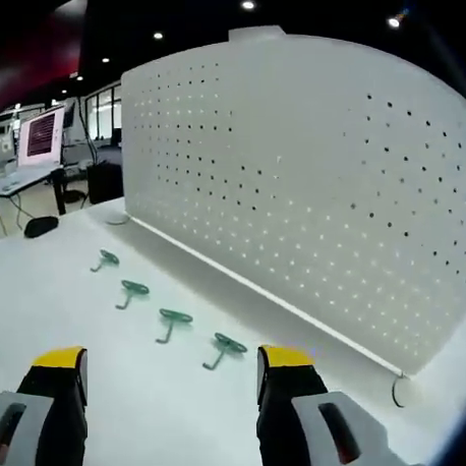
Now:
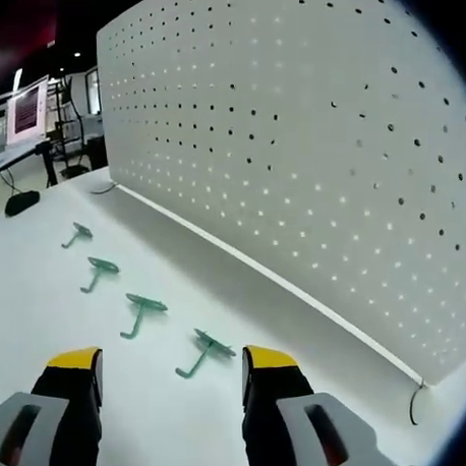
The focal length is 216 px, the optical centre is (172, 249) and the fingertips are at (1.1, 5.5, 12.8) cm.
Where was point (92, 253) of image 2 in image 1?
[122, 277]
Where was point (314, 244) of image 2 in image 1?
[310, 274]
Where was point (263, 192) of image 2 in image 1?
[263, 232]
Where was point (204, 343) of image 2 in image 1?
[222, 344]
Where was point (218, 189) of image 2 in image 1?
[227, 229]
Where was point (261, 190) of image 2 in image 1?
[263, 231]
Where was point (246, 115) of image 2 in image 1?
[252, 171]
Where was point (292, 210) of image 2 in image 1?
[288, 246]
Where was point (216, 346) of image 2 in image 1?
[231, 345]
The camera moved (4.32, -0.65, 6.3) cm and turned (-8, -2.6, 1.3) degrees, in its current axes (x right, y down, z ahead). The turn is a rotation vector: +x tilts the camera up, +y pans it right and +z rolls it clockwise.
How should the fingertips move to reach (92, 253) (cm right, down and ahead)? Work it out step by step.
Match in image 1: (122, 277)
Lens distortion: too large to triangulate
Depth by eye ≈ 28.7 cm
Right of the camera ≈ -11.2 cm
Down from the camera ≈ 0.6 cm
From the fingertips = (right, down, depth) − fingertips = (-11.2, 0.6, 28.7) − (1.1, 5.5, 12.8) = (-12.3, -4.9, 15.9) cm
Would closing now pinch that exact spot? no
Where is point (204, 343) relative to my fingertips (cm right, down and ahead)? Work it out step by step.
Match in image 1: (222, 344)
Lens distortion: too large to triangulate
Depth by eye ≈ 18.5 cm
Right of the camera ≈ 3.0 cm
Down from the camera ≈ 8.7 cm
From the fingertips = (right, down, depth) − fingertips = (3.0, 8.7, 18.5) − (1.1, 5.5, 12.8) = (1.9, 3.2, 5.7) cm
Would closing now pinch that exact spot? no
